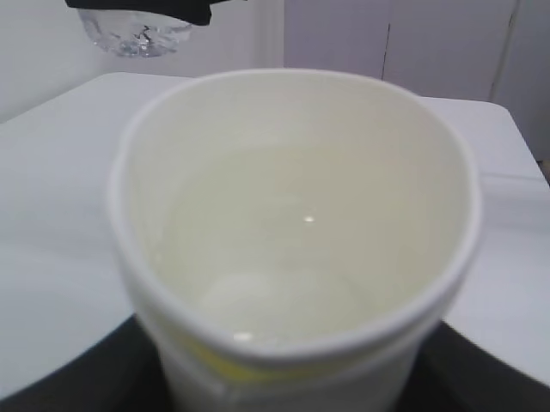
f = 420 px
Looking through the camera, pixel 79,245 is about two hundred ninety-nine millimetres away.
The actual distance between pixel 387,20 and pixel 43,342 is close to one thousand two hundred twenty-nine millimetres.
Judging by eye, pixel 387,20 is one thousand two hundred twenty-one millimetres from the camera.
